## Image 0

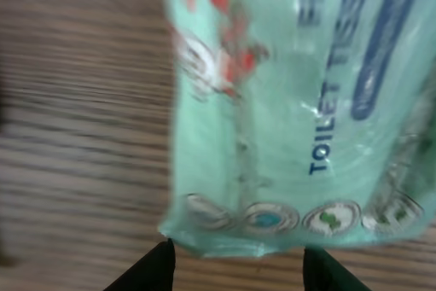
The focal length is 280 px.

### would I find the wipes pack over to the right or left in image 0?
right

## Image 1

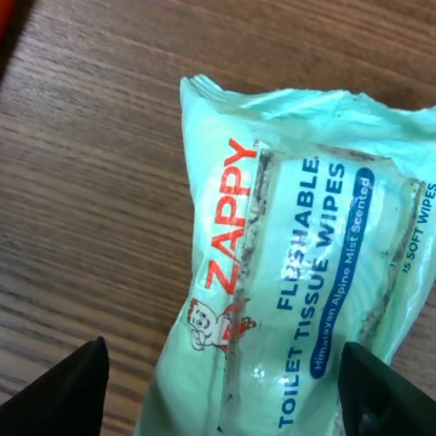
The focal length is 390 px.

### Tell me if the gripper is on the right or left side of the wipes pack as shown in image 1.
left

